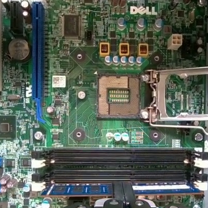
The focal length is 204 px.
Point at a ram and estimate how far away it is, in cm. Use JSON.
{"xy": [82, 188], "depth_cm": 18.1}
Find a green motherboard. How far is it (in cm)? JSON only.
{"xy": [82, 124], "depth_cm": 19.7}
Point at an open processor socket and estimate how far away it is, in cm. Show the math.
Position in the image: (119, 94)
Edges: (97, 96), (139, 96)
Apparent size = 139 − 97 = 42 px
True size ≈ 4.1 cm
Distance = focal length × true size ÷ apparent size = 204 × 4.1 ÷ 42 = 19.9 cm
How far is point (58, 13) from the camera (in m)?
0.193
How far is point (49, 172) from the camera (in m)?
0.186
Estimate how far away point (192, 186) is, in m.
0.183
